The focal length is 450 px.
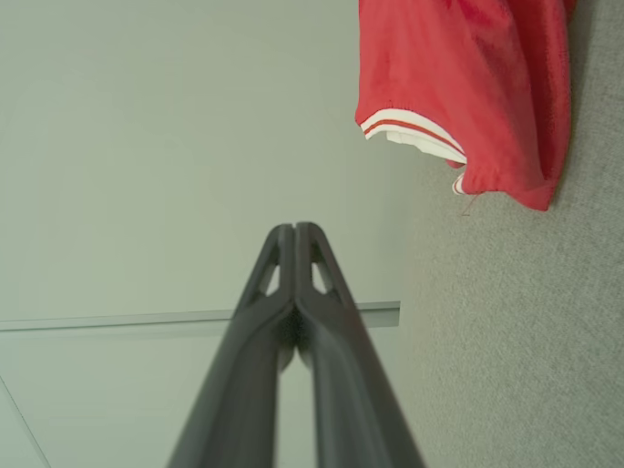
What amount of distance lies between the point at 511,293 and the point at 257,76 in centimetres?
52.5

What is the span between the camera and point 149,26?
0.591 meters

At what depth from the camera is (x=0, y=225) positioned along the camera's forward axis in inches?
28.33

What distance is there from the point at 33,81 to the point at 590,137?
69.5cm

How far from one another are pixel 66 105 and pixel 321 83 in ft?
1.261

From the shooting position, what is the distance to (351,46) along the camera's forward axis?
2.102 feet

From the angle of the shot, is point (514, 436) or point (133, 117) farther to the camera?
point (133, 117)

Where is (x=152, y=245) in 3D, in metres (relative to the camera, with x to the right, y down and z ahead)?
(-0.279, 0.020, 0.774)

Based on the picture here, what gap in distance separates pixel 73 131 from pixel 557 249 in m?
0.674

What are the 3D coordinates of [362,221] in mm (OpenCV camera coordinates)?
(89, -23, 813)

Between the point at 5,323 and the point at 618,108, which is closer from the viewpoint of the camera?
the point at 618,108

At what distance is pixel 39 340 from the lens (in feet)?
2.780

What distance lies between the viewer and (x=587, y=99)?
0.171 meters

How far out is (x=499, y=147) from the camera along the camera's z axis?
0.604 feet

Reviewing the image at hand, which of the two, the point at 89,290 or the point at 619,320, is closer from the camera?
the point at 619,320

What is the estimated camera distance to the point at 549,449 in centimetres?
21.1

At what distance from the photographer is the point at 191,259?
0.803 metres

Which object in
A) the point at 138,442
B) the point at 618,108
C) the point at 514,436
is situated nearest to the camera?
the point at 618,108

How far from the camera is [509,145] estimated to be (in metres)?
0.182

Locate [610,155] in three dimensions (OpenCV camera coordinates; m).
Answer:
(0.105, -0.028, 0.162)

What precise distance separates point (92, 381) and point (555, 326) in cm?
94.8

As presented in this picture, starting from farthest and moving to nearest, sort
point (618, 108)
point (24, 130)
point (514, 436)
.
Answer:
point (24, 130) > point (514, 436) > point (618, 108)

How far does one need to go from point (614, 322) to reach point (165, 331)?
2.697 ft
